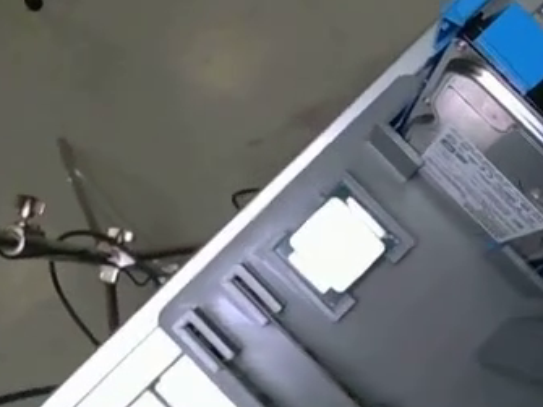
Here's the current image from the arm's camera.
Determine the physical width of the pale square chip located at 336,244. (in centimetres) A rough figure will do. about 5 centimetres
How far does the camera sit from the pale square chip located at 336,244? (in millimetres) about 353 millimetres
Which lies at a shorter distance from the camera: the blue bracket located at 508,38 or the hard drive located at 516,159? the blue bracket
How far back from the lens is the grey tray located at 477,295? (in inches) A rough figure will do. about 14 inches
